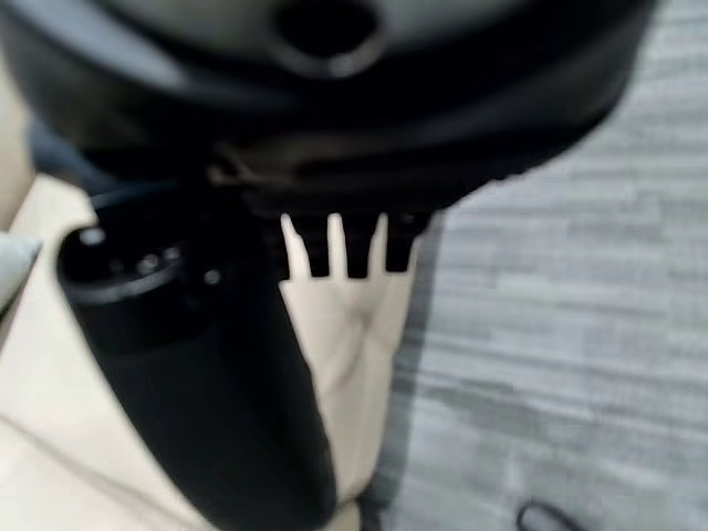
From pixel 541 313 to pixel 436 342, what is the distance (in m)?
0.22

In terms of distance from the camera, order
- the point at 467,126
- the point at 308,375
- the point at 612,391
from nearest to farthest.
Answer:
1. the point at 467,126
2. the point at 308,375
3. the point at 612,391

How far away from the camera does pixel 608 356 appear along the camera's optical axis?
0.61 meters

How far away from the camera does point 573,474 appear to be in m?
0.57

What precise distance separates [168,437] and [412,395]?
714mm

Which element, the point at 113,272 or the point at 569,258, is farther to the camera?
the point at 569,258

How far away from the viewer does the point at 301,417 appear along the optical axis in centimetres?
8.3

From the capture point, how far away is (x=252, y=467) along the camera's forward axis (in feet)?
0.25

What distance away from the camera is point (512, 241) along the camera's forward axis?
0.76 m

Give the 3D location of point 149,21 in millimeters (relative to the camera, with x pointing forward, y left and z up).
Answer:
(41, 25, 32)

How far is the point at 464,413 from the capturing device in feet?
2.20

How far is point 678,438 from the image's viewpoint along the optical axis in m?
0.53

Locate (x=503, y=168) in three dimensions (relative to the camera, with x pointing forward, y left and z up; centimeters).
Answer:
(6.1, -2.8, 2.0)

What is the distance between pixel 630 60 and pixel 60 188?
0.77 m

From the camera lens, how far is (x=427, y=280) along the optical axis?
80.9 centimetres

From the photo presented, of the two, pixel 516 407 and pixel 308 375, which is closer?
pixel 308 375

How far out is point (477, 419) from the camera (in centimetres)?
65.7

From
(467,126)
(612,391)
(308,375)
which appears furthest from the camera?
(612,391)

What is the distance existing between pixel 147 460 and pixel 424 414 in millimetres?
543

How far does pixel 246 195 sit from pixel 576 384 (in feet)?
2.40

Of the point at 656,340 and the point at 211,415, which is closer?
the point at 211,415

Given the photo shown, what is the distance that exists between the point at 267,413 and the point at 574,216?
841 millimetres

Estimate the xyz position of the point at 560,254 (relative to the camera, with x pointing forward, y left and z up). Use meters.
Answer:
(0.714, -0.442, 0.047)
